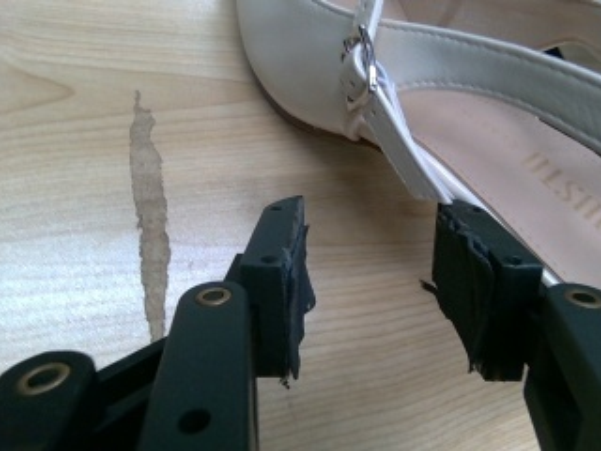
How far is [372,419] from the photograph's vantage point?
0.408 ft

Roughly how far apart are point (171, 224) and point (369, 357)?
0.075 m

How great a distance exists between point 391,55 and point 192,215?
0.076m

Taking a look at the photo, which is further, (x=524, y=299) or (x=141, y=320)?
(x=141, y=320)

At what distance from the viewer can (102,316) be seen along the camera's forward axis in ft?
0.380

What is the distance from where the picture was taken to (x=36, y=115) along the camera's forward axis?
131mm

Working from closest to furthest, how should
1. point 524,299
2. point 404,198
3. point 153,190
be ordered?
point 524,299 → point 153,190 → point 404,198

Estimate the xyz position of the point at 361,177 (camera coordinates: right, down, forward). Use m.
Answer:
(0.024, -0.018, 0.154)

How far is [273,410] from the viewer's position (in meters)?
0.118

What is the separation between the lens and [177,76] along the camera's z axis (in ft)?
0.488

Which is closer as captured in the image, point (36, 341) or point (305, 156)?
point (36, 341)

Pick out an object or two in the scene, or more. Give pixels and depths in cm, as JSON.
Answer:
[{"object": "sandal", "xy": [496, 85], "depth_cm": 9.6}]

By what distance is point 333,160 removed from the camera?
153mm

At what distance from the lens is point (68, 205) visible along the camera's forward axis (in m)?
0.124

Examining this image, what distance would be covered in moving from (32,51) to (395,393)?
0.527ft

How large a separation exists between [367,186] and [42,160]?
0.105 meters

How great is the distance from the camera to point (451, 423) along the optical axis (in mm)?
130

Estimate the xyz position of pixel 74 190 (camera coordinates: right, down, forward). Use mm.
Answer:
(-67, -10, 126)
